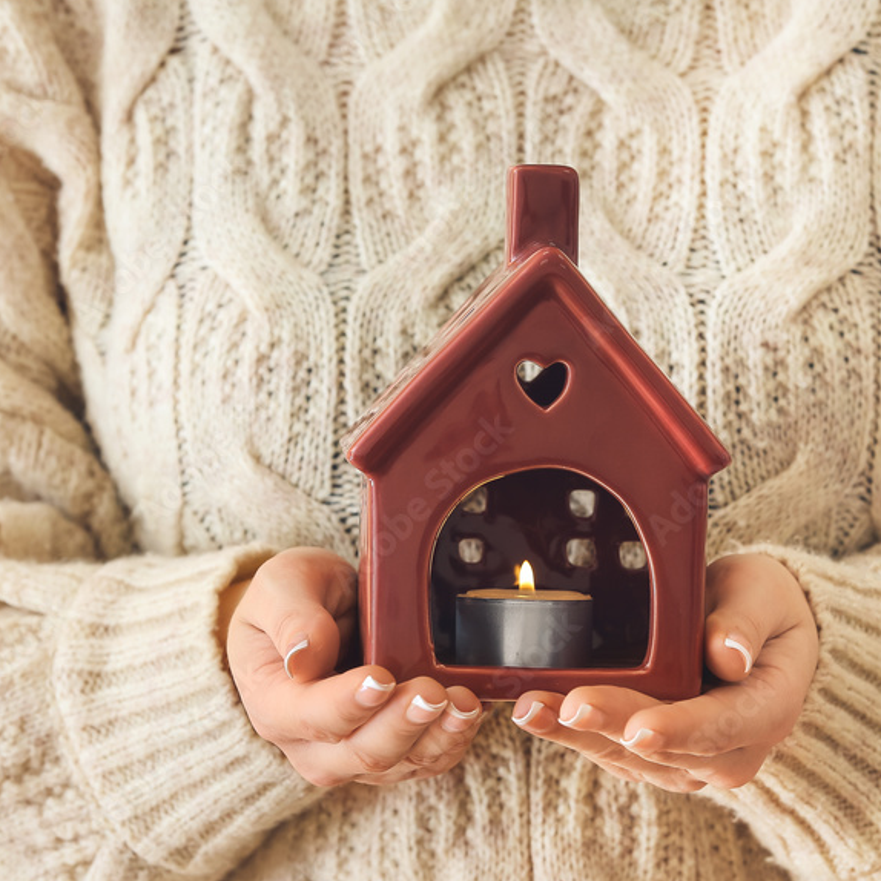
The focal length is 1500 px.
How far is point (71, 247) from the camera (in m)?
0.61
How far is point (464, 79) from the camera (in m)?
0.60
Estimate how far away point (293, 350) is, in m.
0.57
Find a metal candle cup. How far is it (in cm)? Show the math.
Position in the image: (524, 626)
Opposite edges: (455, 626), (590, 628)
Size in the image = sqrt((590 - 455)**2 + (628 - 626)**2) = 135 px
True size ~ 3.9 cm
Distance from the camera = focal length * true size / size in the image = 1500 * 3.9 / 135 = 43.3 cm
